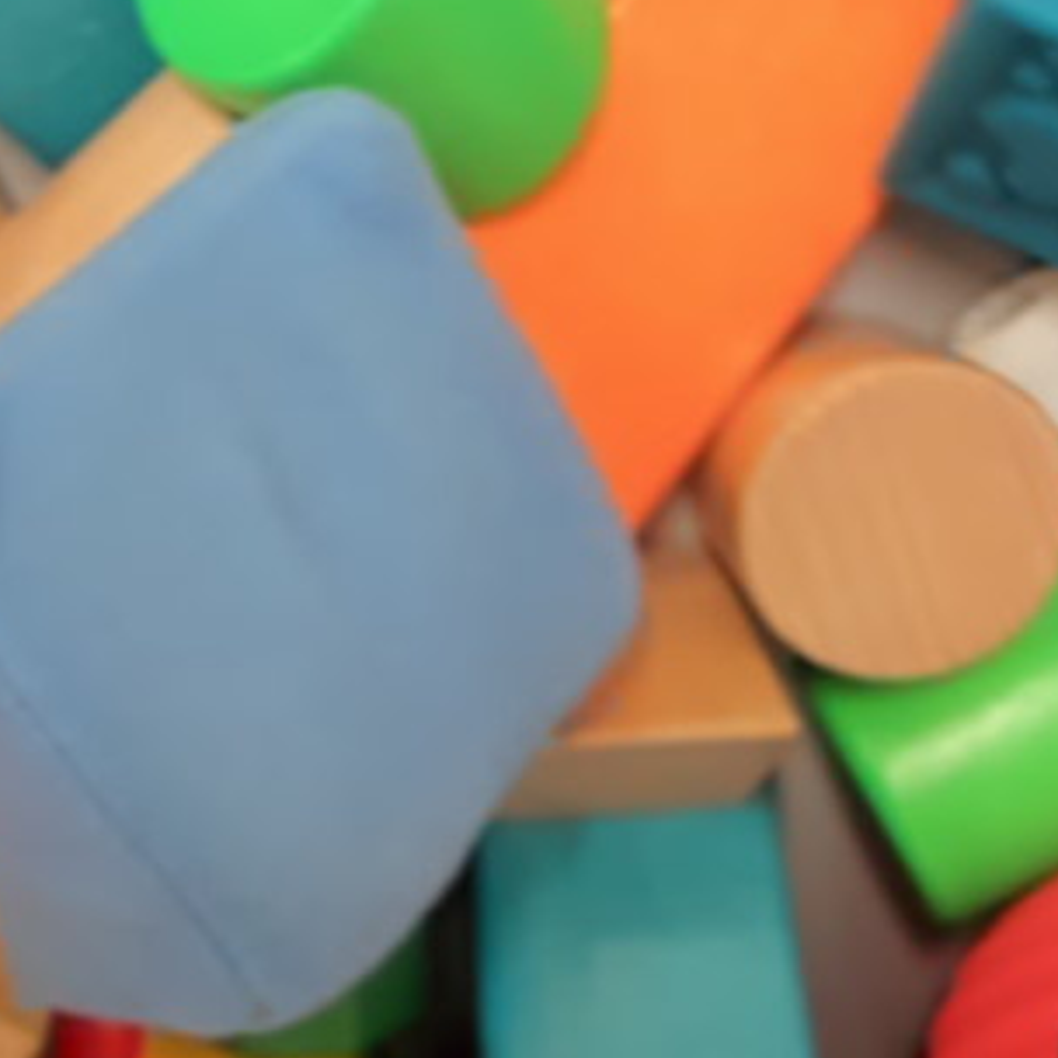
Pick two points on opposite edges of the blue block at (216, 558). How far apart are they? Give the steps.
Physical span ≈ 7.4 cm
Endpoints: (65, 284), (416, 921)
Span in the image = √((416 - 65)² + (921 - 284)²) = 727 px
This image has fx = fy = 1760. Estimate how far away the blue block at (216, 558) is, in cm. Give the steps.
Depth = focal length · physical span / span in the image = 1760 · 7.4 / 727 = 17.9 cm
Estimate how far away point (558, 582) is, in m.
0.196
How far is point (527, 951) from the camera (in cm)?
24.6
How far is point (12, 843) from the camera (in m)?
0.180
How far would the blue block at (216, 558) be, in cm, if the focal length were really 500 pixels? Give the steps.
Depth = focal length · physical span / span in the image = 500 · 7.4 / 727 = 5.1 cm
